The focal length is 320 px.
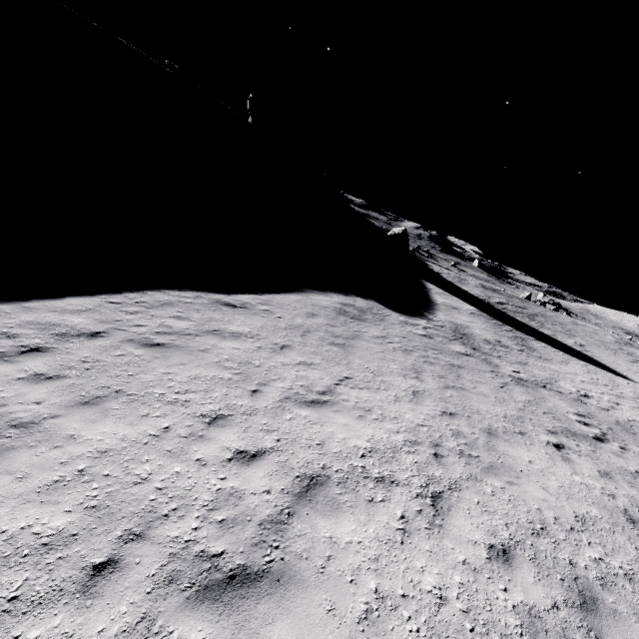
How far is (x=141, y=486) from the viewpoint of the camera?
14.4ft

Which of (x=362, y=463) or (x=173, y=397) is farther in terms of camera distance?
(x=173, y=397)

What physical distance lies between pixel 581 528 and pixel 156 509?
288 inches

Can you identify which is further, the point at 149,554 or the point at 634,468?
the point at 634,468

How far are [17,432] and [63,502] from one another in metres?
1.64

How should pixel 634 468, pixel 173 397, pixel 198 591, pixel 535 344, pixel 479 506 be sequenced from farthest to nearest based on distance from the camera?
1. pixel 535 344
2. pixel 634 468
3. pixel 173 397
4. pixel 479 506
5. pixel 198 591

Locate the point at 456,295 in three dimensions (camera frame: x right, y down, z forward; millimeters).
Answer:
(15052, -2682, 35031)

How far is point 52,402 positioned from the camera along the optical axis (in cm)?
545

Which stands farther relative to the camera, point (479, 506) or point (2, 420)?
point (479, 506)

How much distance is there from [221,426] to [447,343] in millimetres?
13846

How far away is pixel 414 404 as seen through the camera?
8695 millimetres

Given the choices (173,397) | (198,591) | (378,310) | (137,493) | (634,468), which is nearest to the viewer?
(198,591)

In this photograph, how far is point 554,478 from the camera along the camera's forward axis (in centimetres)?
729

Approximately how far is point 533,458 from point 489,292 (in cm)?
3815

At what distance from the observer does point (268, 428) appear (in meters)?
6.18

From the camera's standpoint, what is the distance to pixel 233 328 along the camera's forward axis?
33.0 ft

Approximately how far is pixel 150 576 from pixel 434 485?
4.60 metres

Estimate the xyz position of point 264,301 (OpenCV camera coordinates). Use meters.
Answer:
(-2.34, -0.78, 13.47)

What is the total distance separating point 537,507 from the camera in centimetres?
611

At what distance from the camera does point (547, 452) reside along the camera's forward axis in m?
8.46

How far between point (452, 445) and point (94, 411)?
286 inches

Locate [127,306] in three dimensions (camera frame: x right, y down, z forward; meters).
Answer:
(-5.72, -0.40, 9.51)

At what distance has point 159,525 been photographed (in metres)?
3.94
